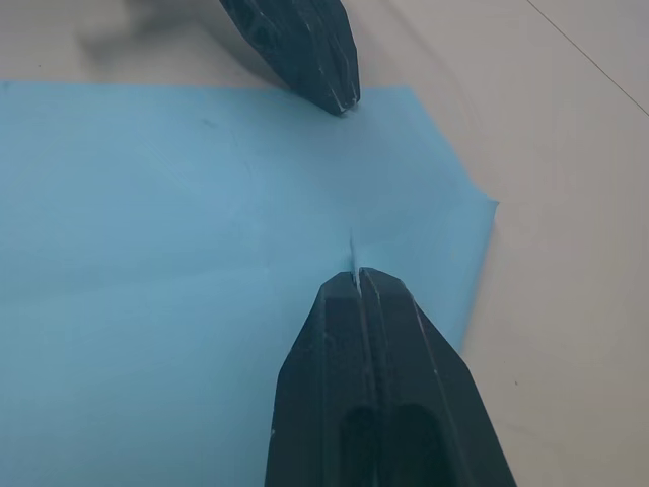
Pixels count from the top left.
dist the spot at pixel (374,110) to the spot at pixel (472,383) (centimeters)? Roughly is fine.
about 12cm
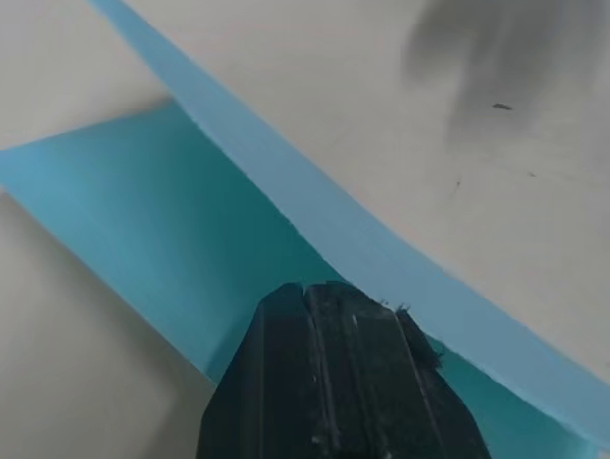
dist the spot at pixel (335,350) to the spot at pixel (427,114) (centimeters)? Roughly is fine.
about 12cm
